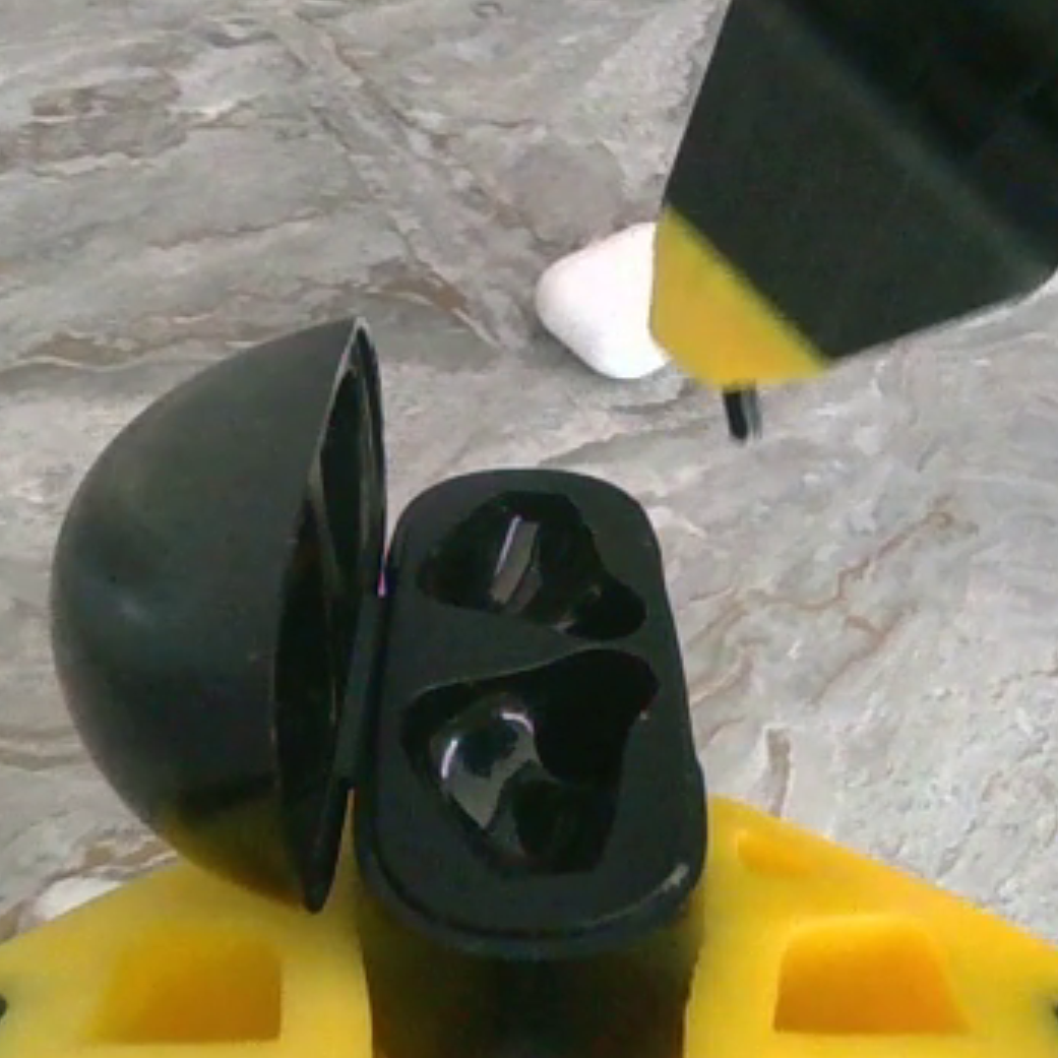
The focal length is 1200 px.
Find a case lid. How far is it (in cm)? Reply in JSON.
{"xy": [221, 550], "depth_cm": 6.3}
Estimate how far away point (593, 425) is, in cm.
33.5
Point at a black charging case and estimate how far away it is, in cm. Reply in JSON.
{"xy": [455, 693], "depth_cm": 7.4}
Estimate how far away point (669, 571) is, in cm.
30.5
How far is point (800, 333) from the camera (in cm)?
18.1
